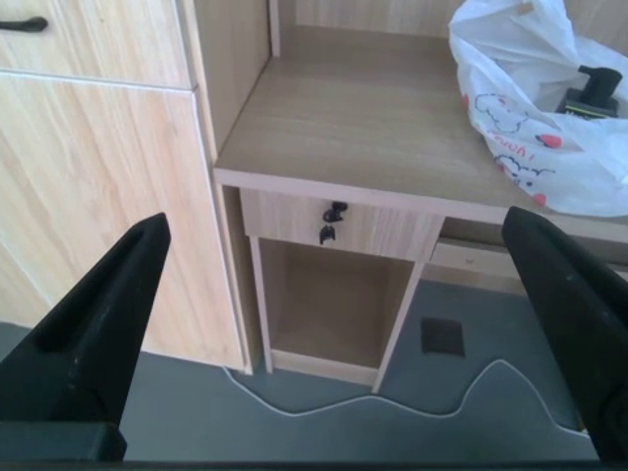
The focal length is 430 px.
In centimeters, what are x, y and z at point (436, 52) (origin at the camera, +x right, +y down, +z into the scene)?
(21.9, -32.7, 78.5)

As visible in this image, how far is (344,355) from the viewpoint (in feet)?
3.210

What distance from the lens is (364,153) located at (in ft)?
1.965

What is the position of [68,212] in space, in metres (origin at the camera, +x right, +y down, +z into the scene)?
(-0.389, -0.036, 0.661)

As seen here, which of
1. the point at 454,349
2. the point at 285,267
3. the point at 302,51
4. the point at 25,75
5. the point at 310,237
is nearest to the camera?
the point at 25,75

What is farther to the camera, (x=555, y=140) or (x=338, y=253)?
(x=338, y=253)

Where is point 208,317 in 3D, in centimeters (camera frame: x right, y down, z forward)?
(-20.7, 16.0, 82.9)

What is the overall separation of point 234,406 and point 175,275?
418 millimetres

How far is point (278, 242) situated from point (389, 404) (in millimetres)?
490

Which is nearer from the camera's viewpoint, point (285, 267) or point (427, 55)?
point (427, 55)

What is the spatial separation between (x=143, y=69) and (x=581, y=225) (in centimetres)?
55.5

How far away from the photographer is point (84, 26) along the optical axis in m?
0.448

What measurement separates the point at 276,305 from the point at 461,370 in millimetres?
497

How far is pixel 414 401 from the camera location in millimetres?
1023

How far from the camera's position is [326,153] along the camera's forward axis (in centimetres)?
59.5

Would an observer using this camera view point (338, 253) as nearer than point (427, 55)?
No

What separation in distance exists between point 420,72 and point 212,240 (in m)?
0.449

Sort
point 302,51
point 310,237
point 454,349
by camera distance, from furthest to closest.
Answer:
point 454,349
point 302,51
point 310,237

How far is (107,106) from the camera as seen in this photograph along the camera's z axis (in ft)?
1.687

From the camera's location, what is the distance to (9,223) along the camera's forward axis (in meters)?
0.703

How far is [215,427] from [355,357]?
35.6 centimetres

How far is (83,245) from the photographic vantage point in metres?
0.717

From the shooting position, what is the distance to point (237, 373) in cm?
104.4
